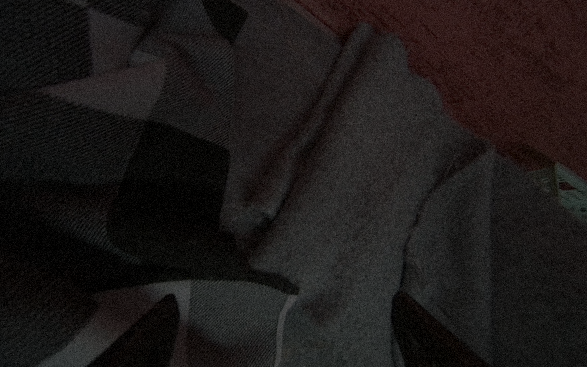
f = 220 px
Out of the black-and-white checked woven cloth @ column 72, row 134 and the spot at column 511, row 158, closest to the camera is the black-and-white checked woven cloth @ column 72, row 134.
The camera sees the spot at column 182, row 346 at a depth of 17cm.
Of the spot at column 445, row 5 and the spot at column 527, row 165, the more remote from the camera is the spot at column 527, row 165.
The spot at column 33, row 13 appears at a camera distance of 11cm.
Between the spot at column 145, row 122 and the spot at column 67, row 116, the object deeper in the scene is the spot at column 145, row 122.
